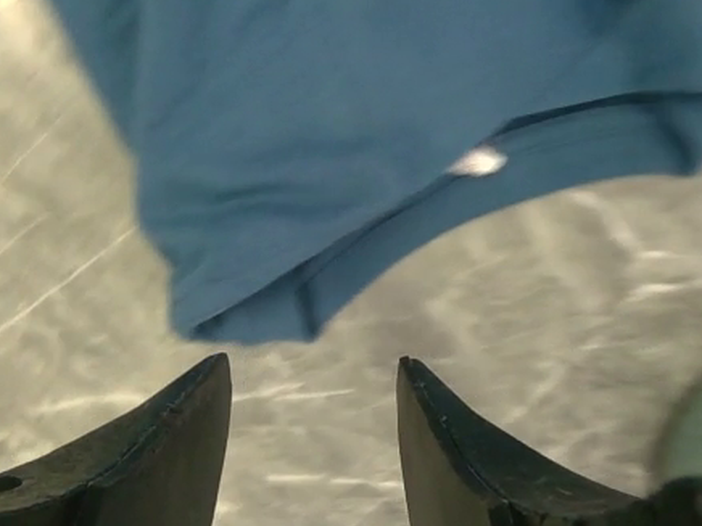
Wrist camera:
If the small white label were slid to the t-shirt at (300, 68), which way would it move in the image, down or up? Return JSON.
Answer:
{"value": "up"}
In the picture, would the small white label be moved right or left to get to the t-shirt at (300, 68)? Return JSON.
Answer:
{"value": "left"}
